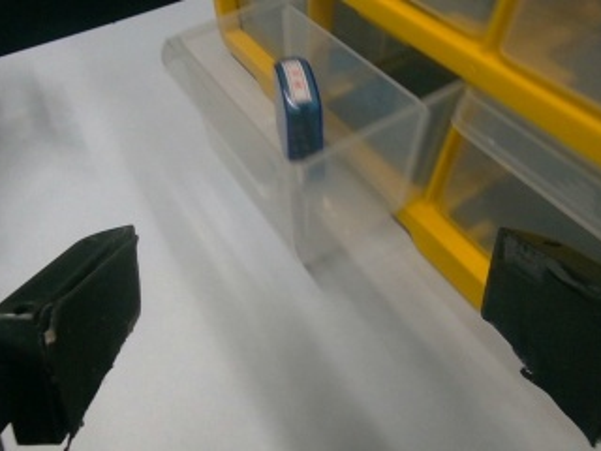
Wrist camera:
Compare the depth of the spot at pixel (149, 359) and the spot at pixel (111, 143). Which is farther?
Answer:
The spot at pixel (111, 143)
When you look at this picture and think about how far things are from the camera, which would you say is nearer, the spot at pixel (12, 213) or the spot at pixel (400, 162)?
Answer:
The spot at pixel (400, 162)
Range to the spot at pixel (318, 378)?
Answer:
About 8.2 inches
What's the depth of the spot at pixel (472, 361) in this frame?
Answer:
About 8.5 inches
